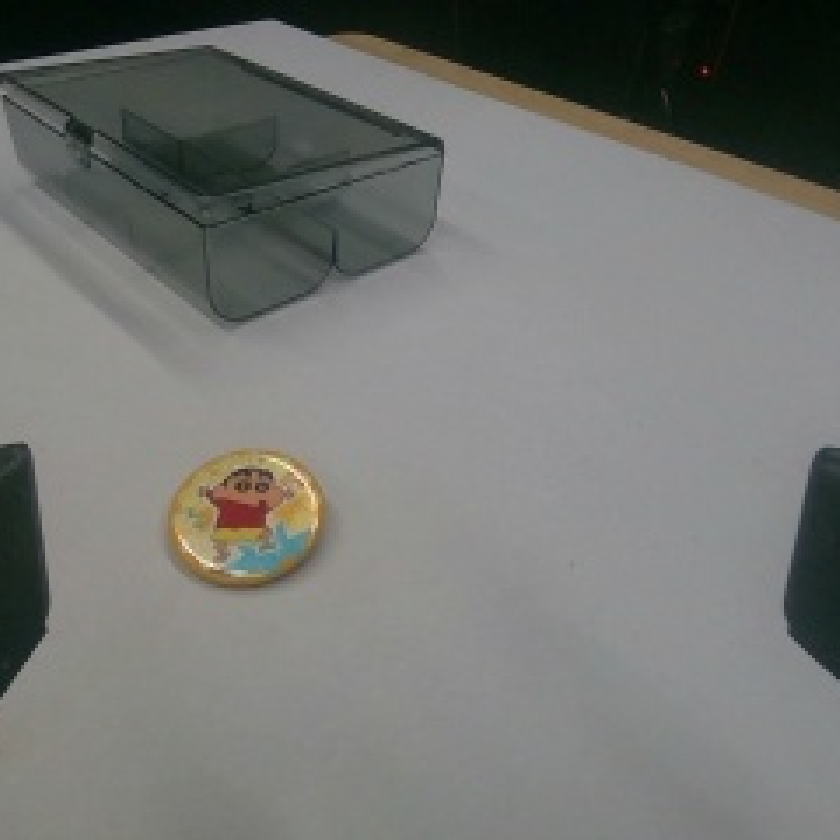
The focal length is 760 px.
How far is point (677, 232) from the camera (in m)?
0.377
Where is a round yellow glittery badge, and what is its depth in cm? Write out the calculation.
Location: (250, 498)
Endpoints: (169, 519), (320, 519)
Size in the image = 320 - 169 = 151 px
Actual size ≈ 4.2 cm
Depth = focal length * actual size / size in the image = 760 * 4.2 / 151 = 21.1 cm
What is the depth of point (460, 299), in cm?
32.1
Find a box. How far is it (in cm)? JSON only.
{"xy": [260, 187], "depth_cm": 27.3}
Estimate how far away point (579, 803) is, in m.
0.161
